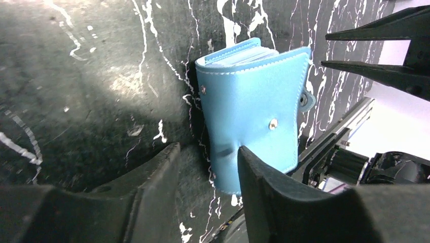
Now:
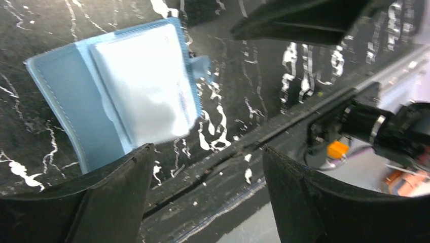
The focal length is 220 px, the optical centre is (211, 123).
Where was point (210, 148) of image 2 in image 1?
[237, 203]
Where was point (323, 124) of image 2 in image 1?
[315, 167]
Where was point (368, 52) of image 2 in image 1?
[347, 103]
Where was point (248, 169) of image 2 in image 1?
hidden
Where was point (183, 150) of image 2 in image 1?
[216, 209]
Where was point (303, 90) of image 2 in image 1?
[309, 137]
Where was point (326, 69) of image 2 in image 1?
[325, 117]
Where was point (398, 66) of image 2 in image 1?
[358, 114]
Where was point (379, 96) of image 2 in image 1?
[346, 140]
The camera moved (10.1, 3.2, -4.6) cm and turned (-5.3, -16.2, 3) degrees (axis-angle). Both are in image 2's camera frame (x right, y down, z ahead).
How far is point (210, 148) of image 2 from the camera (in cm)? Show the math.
In image 1: (237, 203)
Lens distortion: small
Corrected for the turn = (237, 203) rotated by (5.3, 16.2, -3) degrees = (306, 183)
Disparity in x = 306 − 210 = 96 px
Pixels from centre = 306 − 211 = 95 px
Depth = (focal length × move right − pixels from centre × move ahead) ÷ disparity = (220 × 10.1 − 95 × (-4.6)) ÷ 96 = (2222 − (-437)) ÷ 96 = 2659 ÷ 96 = 27.7 cm
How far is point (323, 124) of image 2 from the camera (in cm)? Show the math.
In image 1: (315, 167)
Lens distortion: small
Corrected for the turn = (315, 167) rotated by (5.3, 16.2, -3) degrees = (405, 145)
Disparity in x = 405 − 323 = 82 px
Pixels from centre = 405 − 211 = 194 px
Depth = (focal length × move right − pixels from centre × move ahead) ÷ disparity = (220 × 10.1 − 194 × (-4.6)) ÷ 82 = (2222 − (-892.4)) ÷ 82 = 3114.4 ÷ 82 = 38.0 cm
